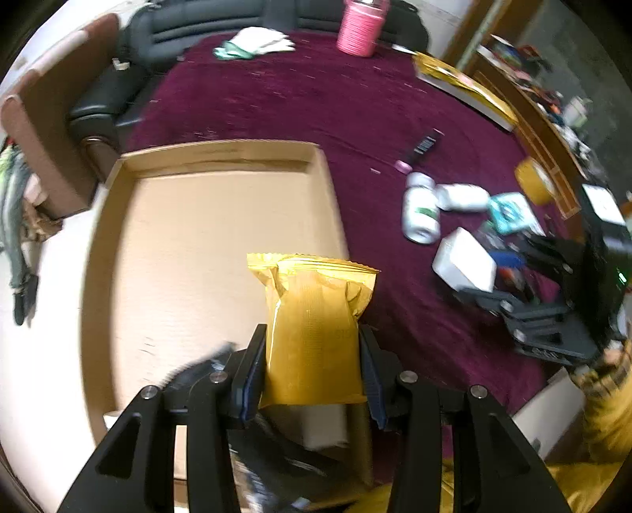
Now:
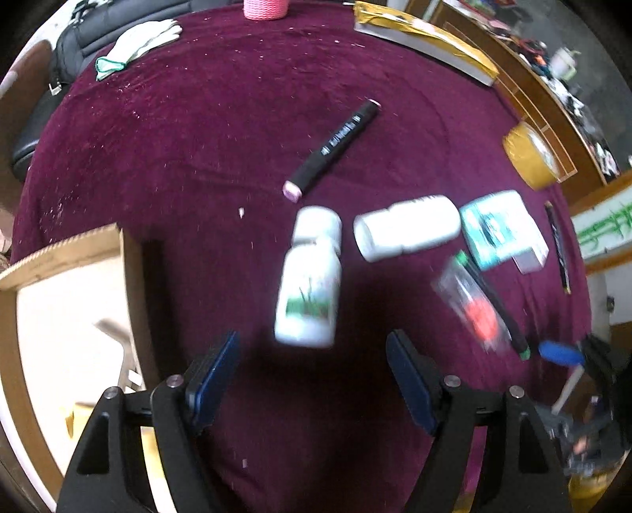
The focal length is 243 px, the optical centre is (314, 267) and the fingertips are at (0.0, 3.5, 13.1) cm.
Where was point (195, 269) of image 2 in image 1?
[349, 190]
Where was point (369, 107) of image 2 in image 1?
[436, 134]
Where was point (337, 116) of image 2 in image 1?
[417, 135]
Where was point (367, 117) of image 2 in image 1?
[436, 140]
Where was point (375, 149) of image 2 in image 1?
[440, 159]
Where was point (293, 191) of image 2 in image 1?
[403, 165]
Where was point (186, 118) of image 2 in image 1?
[324, 109]
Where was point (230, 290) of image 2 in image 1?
[372, 204]
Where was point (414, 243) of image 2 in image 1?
[465, 205]
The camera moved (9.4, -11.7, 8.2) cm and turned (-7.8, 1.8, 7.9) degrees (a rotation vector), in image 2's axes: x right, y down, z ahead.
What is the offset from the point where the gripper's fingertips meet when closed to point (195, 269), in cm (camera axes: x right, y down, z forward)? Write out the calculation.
Same point in image 1: (349, 190)
Lens distortion: too large to triangulate
Estimated depth ≈ 15.1 cm
Right of the camera ≈ -8.1 cm
Down from the camera ≈ 0.1 cm
Offset = (right, down, depth) − fingertips = (-8.1, 0.1, 15.1) − (0.0, 3.5, 13.1) = (-8.1, -3.4, 2.0) cm
Between the fingers? no
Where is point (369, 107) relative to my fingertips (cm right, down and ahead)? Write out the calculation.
Same point in image 1: (436, 134)
Lens distortion: too large to triangulate
Estimated depth ≈ 19.7 cm
Right of the camera ≈ 5.4 cm
Down from the camera ≈ -15.7 cm
Offset = (right, down, depth) − fingertips = (5.4, -15.7, 19.7) − (0.0, 3.5, 13.1) = (5.4, -19.2, 6.6) cm
Between the fingers? no
